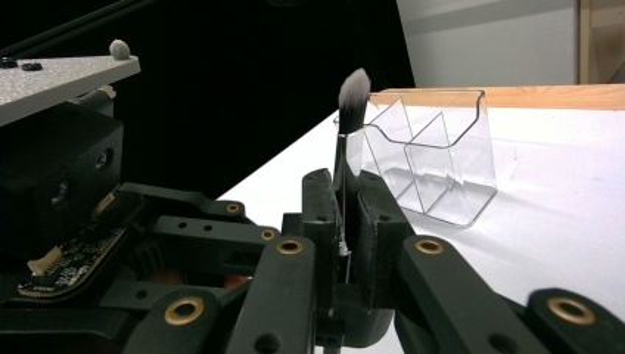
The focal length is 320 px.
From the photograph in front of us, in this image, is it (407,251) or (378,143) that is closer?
(407,251)

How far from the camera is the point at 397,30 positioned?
1.493 m

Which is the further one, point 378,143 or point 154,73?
point 154,73

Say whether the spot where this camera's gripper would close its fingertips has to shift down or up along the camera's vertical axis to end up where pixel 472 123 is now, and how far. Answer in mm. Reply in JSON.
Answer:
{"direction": "up", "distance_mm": 48}

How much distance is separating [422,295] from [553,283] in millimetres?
213

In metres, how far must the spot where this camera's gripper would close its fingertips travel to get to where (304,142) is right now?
0.463

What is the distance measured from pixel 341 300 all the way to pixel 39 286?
0.285 ft

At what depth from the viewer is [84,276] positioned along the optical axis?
0.096m

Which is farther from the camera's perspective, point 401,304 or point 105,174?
point 105,174

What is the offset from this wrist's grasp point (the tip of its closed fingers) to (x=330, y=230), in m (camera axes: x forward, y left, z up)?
(-0.035, 0.004, -0.007)

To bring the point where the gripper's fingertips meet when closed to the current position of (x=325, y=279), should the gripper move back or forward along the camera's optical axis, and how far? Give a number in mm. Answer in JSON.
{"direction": "back", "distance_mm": 34}

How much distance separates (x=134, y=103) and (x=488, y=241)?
3.386 feet

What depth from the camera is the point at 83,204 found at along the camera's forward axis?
0.109 metres

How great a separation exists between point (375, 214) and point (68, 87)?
9.7 cm

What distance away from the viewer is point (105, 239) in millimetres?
110

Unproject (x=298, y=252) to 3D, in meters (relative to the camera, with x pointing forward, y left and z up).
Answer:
(0.068, 0.003, -0.016)

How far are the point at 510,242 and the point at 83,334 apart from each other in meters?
0.272

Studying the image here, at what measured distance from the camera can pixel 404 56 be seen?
1.555 m

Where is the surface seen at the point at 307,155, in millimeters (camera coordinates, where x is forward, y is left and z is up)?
(522, 8, 34)

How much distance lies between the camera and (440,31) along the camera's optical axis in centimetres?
139.5

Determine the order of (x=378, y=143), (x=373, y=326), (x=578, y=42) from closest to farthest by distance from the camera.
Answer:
(x=373, y=326)
(x=378, y=143)
(x=578, y=42)

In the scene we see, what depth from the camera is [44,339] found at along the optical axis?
8.2 cm

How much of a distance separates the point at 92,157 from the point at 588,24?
153.4 centimetres

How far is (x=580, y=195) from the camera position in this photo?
25.9 cm

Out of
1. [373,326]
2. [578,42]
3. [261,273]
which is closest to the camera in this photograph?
[261,273]

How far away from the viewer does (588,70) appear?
1.191 m

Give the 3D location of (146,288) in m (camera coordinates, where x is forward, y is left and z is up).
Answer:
(0.099, 0.051, -0.035)
